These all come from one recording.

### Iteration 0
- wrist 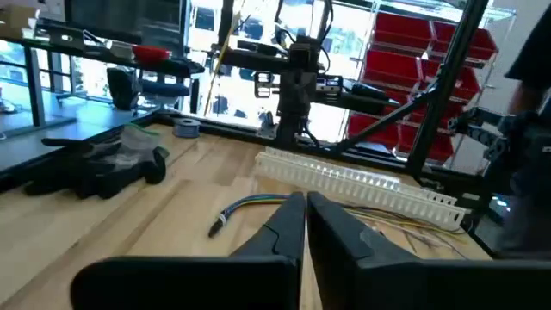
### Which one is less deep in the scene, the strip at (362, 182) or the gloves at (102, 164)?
gloves


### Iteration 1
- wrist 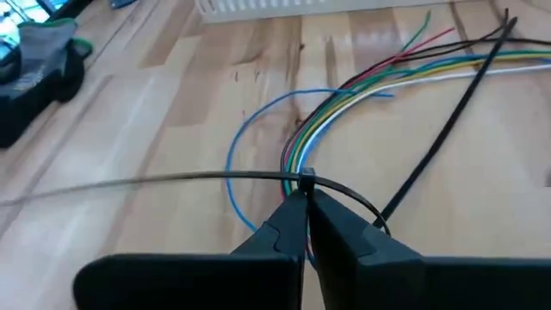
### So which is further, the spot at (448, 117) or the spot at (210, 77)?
spot at (210, 77)


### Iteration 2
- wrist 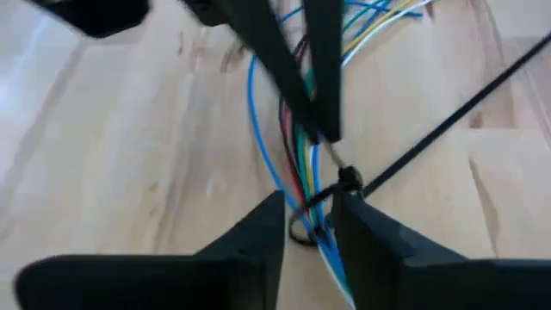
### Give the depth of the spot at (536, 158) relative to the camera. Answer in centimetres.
15.2


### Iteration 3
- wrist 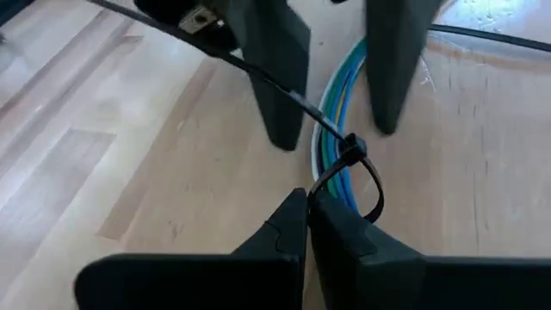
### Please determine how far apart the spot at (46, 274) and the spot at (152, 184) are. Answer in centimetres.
6.1

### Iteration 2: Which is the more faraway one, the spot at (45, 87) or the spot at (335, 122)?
spot at (45, 87)


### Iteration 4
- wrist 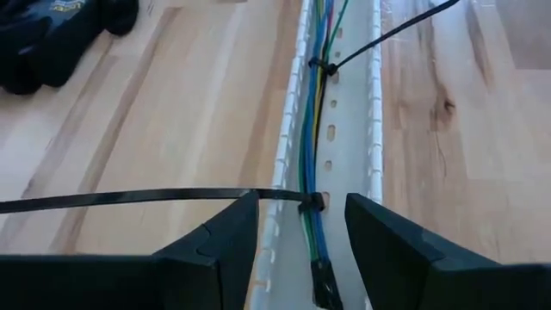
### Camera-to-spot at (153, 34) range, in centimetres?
28.2

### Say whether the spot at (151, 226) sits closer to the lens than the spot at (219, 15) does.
Yes.

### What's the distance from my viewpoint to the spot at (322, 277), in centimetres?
15.7

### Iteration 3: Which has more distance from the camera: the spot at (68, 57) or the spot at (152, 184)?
spot at (68, 57)

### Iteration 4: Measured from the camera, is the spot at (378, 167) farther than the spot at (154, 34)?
No.

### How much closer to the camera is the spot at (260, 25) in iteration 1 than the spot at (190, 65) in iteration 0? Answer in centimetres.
184.5

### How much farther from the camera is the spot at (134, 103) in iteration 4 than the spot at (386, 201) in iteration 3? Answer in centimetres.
12.9

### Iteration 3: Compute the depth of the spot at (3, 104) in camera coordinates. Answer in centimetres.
22.5

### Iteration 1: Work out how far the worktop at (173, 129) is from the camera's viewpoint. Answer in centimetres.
26.0

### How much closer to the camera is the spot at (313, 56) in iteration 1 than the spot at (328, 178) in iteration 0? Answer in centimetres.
27.8

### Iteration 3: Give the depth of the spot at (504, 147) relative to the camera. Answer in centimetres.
11.4

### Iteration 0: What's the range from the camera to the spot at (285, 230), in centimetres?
7.2

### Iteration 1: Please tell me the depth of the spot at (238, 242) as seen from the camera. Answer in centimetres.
17.8

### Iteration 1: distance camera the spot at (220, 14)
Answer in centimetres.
35.6

